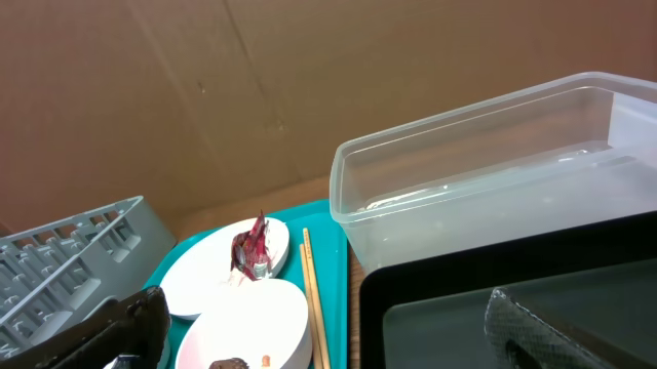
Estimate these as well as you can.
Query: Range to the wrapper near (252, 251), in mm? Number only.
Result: 422
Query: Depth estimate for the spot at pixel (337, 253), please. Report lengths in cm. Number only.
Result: 40.8
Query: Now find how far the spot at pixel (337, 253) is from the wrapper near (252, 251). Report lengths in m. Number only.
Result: 0.108
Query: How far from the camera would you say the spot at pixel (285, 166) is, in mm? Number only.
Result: 641
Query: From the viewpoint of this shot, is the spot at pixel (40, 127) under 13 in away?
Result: No
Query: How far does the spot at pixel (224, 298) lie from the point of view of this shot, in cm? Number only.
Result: 32.0
